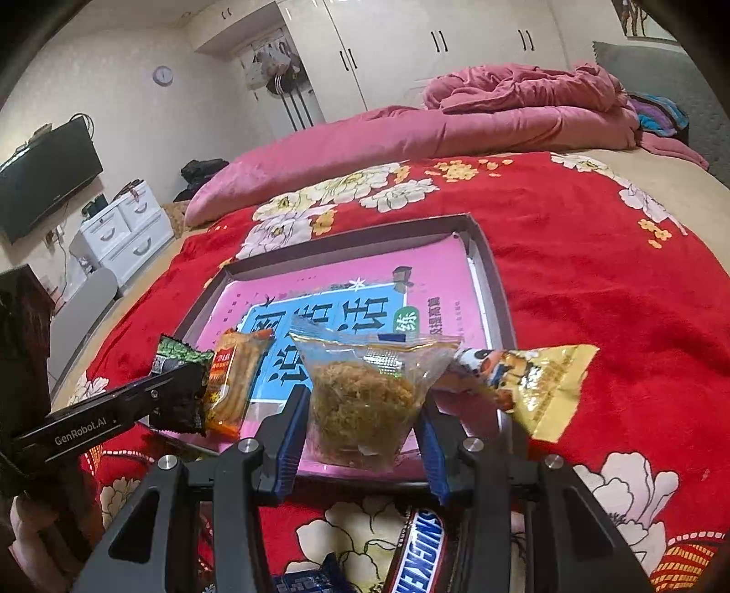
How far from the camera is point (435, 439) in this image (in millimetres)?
82

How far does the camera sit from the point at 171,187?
66.02 inches

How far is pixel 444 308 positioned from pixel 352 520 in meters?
0.16

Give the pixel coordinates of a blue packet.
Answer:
[310, 579]

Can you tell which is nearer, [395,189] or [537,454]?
[537,454]

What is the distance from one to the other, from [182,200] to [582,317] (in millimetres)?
2295

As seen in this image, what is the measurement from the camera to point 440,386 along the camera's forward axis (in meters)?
0.15

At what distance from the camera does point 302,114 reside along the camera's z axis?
2551 mm

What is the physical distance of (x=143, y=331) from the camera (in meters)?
0.35

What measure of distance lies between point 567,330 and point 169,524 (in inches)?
8.56

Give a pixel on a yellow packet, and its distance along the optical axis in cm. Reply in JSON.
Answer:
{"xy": [534, 382], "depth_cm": 8.4}

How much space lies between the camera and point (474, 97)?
0.47m

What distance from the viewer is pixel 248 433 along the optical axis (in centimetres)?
17.8

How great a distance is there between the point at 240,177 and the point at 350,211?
47.0 cm

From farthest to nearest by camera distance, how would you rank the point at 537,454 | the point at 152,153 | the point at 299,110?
1. the point at 299,110
2. the point at 152,153
3. the point at 537,454

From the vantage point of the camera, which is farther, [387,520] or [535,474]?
[387,520]

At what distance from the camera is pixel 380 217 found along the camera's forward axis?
0.32m

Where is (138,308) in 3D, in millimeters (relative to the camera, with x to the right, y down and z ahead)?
(-443, -23, 424)

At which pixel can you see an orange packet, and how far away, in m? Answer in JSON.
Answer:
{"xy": [232, 382], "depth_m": 0.192}

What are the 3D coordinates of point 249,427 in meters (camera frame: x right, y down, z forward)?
(-0.082, 0.078, 0.182)
